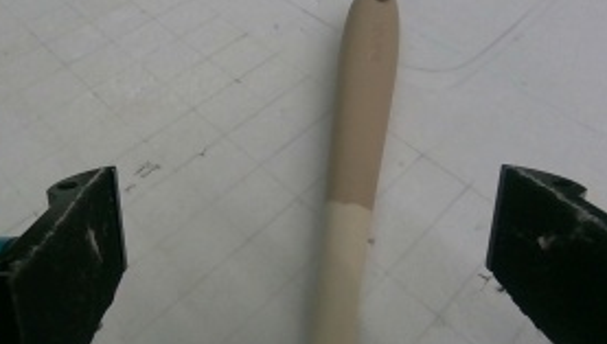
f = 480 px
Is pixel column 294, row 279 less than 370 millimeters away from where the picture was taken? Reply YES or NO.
YES

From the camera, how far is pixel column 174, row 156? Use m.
0.174 meters

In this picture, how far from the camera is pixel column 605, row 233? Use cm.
7.4 centimeters

